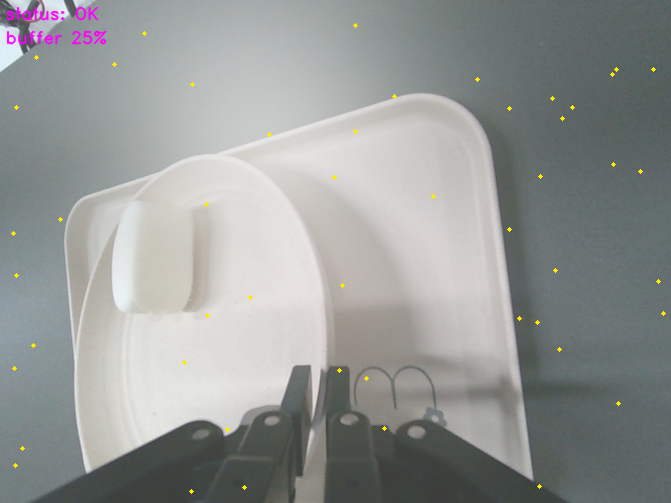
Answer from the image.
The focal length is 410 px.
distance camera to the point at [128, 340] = 218 mm.
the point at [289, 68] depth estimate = 221 mm.
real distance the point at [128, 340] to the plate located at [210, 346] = 53 mm.
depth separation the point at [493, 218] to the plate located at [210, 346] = 30 mm.
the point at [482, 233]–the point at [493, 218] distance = 7 mm.
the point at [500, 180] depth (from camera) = 173 mm.
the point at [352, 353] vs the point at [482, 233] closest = The point at [482, 233].
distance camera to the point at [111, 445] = 211 mm.
